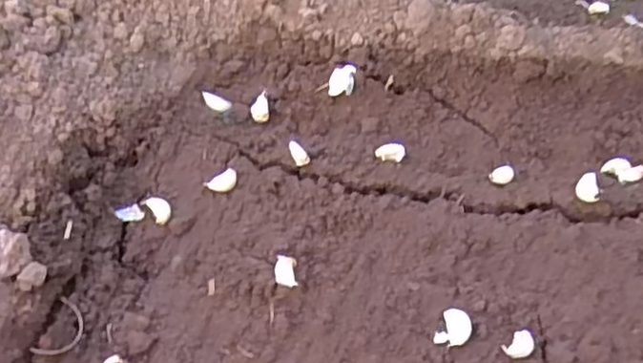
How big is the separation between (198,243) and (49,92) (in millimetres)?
231

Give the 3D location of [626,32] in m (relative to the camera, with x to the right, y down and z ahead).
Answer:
(0.428, -0.208, 0.907)

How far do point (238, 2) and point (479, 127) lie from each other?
14.02 inches

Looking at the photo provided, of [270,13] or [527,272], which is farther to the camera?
[270,13]

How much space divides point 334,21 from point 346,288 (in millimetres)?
385

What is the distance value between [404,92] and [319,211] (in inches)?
8.92

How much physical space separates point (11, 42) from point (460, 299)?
21.68 inches

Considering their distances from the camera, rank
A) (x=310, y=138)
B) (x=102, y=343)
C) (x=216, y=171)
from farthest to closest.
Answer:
(x=310, y=138)
(x=216, y=171)
(x=102, y=343)

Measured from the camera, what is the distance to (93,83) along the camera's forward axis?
0.725 m

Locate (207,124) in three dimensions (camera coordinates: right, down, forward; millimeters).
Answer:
(-135, -67, 764)

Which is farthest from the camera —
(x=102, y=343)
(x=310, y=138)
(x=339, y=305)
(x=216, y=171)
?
(x=310, y=138)

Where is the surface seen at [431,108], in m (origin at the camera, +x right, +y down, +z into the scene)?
(0.140, -0.093, 0.823)

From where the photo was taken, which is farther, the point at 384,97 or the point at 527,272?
the point at 384,97

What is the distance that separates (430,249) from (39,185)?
1.302 feet

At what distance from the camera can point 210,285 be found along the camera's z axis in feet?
2.043

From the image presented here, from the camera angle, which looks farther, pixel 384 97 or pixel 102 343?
pixel 384 97

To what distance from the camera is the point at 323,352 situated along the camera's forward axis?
1.920ft

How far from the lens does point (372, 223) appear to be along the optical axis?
0.694 meters

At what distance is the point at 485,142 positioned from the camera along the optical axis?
0.807 meters

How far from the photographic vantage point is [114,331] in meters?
0.571

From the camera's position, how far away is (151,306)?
1.956 ft

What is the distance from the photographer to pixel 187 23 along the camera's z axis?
2.769ft

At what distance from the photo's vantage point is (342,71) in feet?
2.679
